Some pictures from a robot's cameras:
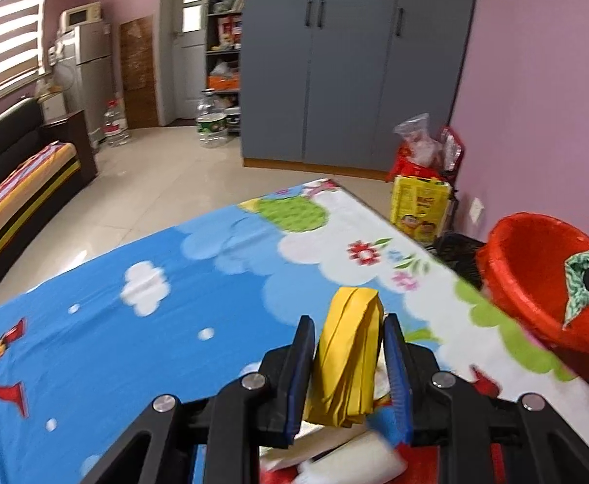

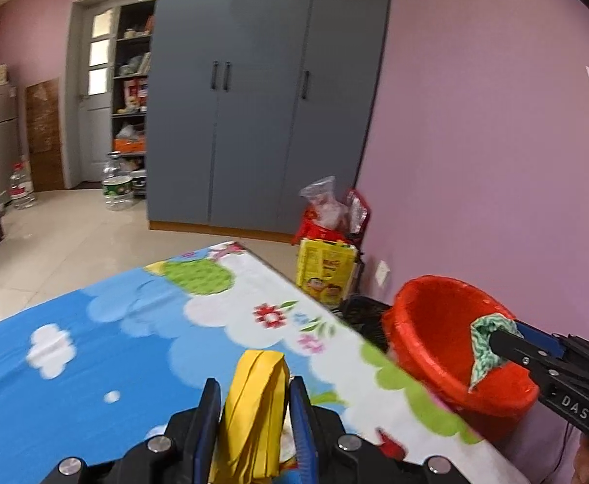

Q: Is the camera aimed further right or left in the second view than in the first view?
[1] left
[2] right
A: 2
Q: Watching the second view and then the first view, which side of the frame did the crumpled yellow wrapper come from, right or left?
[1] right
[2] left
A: 2
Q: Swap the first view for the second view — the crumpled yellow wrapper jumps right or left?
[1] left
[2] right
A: 1
